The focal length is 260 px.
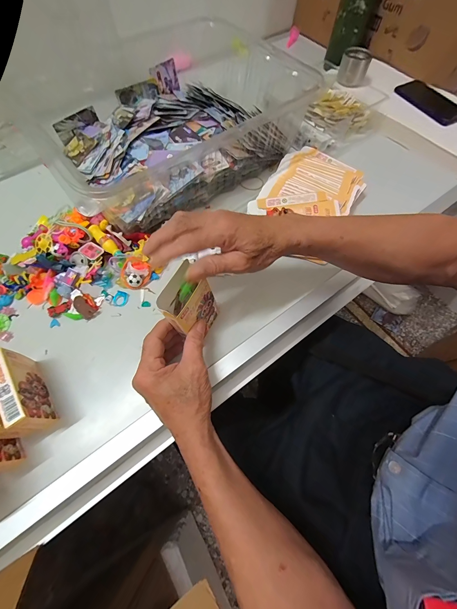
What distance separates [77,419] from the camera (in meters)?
0.328

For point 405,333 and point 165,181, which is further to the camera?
point 405,333

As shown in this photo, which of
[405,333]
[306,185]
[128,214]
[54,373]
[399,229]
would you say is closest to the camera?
[399,229]

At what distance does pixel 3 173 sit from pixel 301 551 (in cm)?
75.0

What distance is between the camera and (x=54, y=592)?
2.431 feet

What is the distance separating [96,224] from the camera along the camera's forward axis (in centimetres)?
42.0

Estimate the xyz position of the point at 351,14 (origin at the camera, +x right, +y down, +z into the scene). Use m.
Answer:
(0.308, -0.726, 0.650)

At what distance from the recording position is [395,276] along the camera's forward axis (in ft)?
1.102

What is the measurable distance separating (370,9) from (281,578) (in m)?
1.118

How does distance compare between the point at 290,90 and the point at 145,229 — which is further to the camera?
the point at 290,90

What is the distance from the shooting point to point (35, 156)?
1.715ft

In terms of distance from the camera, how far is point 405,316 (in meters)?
1.162

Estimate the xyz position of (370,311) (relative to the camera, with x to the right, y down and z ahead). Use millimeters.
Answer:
(648, 33, 1188)

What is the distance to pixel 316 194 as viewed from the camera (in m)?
0.441

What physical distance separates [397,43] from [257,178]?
629 mm

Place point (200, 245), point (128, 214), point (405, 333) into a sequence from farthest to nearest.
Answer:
point (405, 333), point (128, 214), point (200, 245)

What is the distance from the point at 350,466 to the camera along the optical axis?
366mm

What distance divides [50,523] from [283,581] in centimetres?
28.1

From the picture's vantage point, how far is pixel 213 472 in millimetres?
262

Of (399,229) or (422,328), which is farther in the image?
(422,328)

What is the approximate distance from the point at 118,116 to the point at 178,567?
37.30 inches

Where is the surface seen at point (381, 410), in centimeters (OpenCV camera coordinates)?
(23.2, 16.1, 39.3)

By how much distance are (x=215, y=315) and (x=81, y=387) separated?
0.669ft
